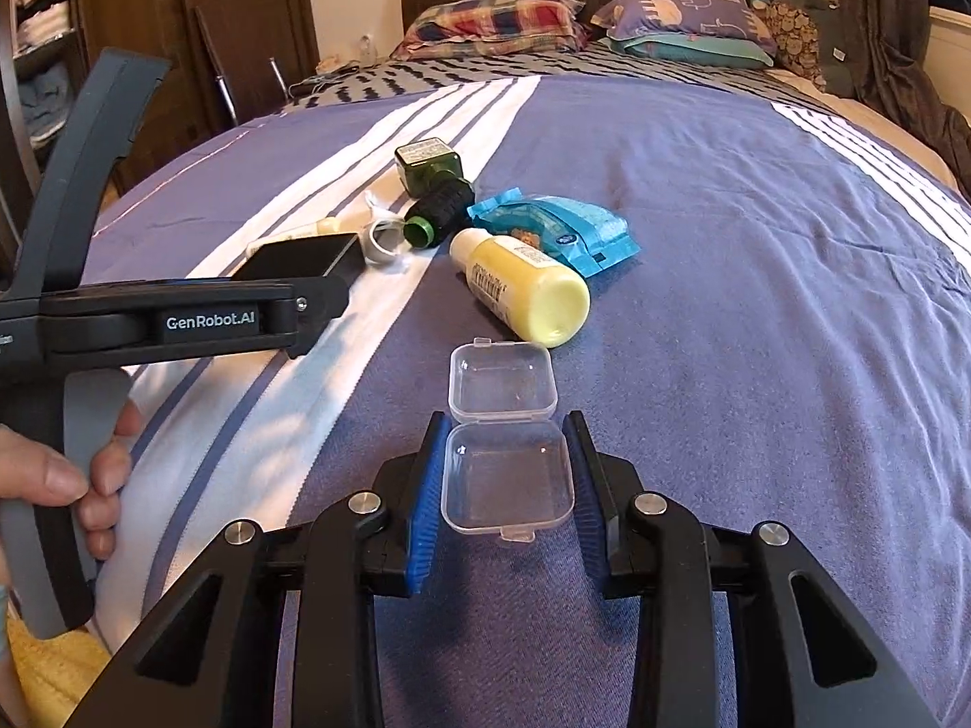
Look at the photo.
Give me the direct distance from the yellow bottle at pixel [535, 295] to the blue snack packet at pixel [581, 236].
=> 54 mm
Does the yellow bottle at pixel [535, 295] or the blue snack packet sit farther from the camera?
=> the blue snack packet
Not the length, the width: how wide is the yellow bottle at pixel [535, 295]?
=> 30 mm
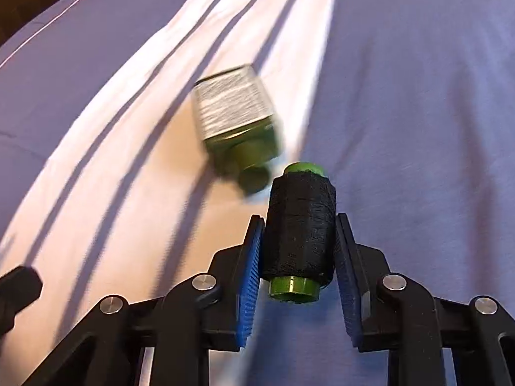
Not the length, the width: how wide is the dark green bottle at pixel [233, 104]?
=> 37 mm
